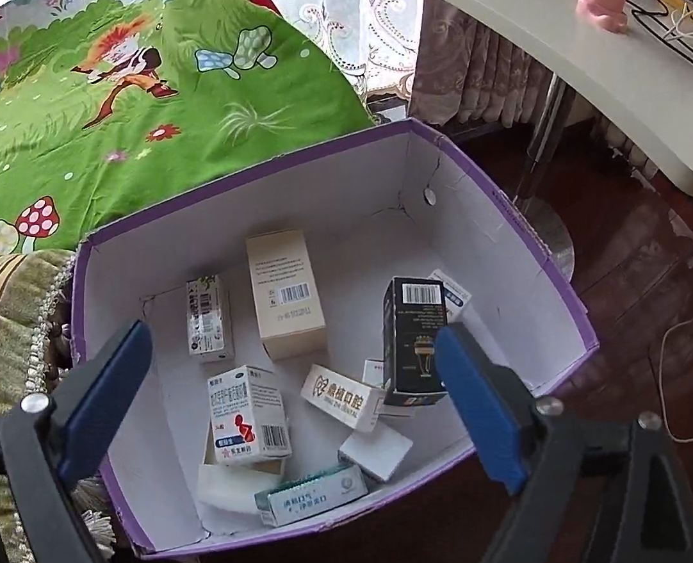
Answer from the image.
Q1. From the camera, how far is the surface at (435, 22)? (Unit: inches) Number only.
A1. 31.0

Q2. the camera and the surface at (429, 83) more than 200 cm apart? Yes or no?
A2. no

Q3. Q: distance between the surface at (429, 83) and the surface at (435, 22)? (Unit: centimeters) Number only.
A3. 18.3

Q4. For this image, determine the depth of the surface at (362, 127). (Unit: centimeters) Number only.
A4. 32.8

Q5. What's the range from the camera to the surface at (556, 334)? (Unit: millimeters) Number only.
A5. 253

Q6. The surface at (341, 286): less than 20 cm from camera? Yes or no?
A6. no

